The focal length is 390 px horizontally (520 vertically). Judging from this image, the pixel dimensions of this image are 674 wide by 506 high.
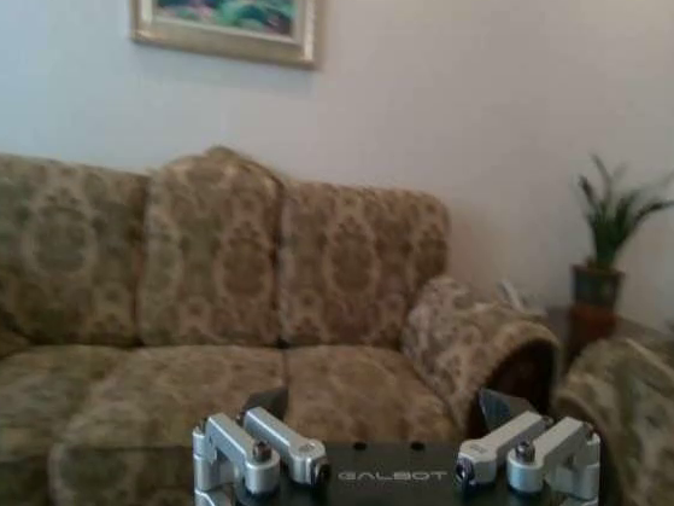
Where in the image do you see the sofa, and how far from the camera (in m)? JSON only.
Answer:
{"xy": [212, 321], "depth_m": 1.545}

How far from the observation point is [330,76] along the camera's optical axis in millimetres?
1891

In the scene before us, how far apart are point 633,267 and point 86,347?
2813 millimetres

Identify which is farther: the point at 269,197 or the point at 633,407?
the point at 269,197

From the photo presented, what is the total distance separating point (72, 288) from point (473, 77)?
6.250 ft

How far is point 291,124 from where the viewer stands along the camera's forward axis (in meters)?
1.88

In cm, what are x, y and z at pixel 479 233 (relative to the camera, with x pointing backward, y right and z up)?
(-206.1, 76.1, 7.8)

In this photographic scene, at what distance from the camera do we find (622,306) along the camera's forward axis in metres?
2.25

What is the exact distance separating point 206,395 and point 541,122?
6.373ft

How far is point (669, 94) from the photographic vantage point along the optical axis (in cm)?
218.7

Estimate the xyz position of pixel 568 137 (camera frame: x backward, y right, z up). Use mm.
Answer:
(-2105, 1281, 481)

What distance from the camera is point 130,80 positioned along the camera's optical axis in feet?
5.78

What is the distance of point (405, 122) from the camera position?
1.96 meters

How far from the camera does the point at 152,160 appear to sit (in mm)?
1800

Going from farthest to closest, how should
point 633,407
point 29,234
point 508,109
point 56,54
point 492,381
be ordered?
point 508,109 → point 56,54 → point 29,234 → point 492,381 → point 633,407

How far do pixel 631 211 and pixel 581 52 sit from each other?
27.53 inches

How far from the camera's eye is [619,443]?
36.02 inches

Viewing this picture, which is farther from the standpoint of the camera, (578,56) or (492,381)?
(578,56)
